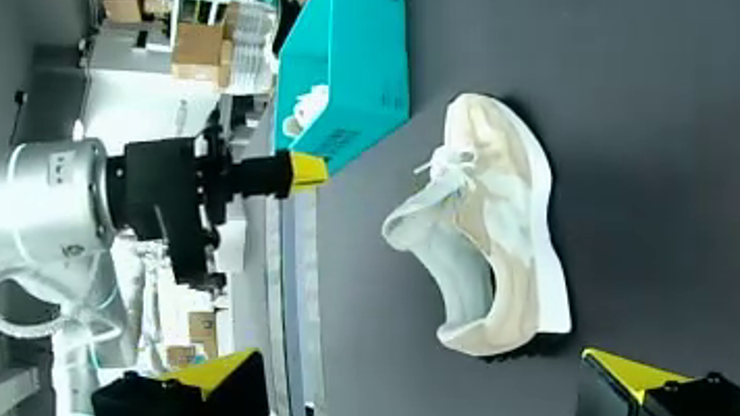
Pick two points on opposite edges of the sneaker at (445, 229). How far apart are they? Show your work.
True span ≈ 15.6 cm
Edges: (385, 238), (546, 215)
Span in the image = √((546 − 385)² + (238 − 215)²) = 163 px
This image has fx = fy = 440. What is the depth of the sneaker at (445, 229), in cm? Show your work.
Distance = focal length × true span / span in the image = 440 × 15.6 / 163 = 42.1 cm
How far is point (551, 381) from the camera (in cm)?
40.8
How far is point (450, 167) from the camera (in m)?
0.417
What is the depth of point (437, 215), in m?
0.415
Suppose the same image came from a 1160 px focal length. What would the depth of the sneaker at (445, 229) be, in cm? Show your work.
Distance = focal length × true span / span in the image = 1160 × 15.6 / 163 = 111.0 cm
